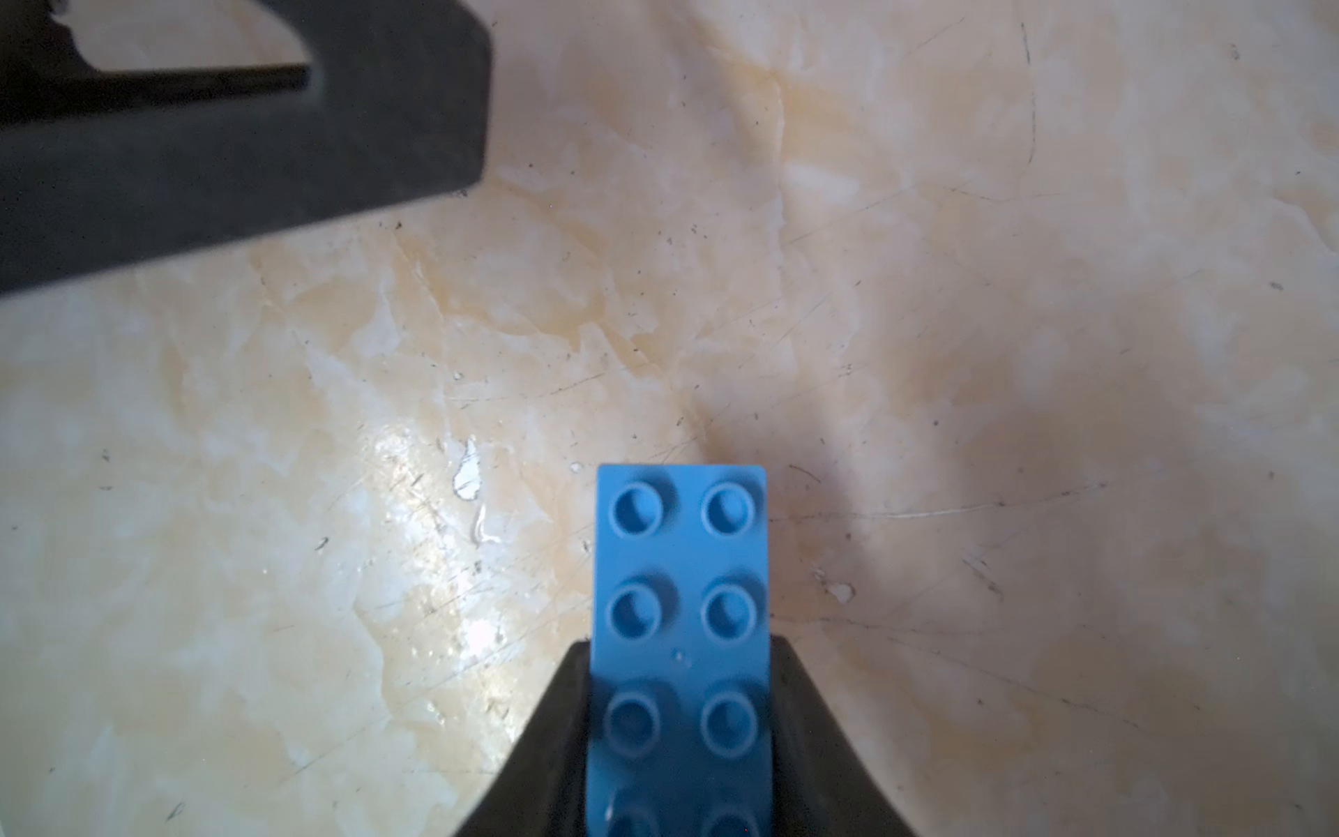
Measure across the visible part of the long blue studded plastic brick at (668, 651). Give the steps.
Actual size ≈ 3.1 cm
Opposite edges: (591, 651), (769, 651)
Size in pixels = 769 − 591 = 178 px
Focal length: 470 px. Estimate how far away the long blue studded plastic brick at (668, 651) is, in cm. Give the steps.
Depth = focal length × actual size / size in pixels = 470 × 3.1 / 178 = 8.2 cm
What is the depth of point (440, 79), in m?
0.047
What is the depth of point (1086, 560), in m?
0.144
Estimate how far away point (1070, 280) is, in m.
0.152
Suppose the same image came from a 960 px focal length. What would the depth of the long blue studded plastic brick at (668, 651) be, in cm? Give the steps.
Depth = focal length × actual size / size in pixels = 960 × 3.1 / 178 = 16.7 cm
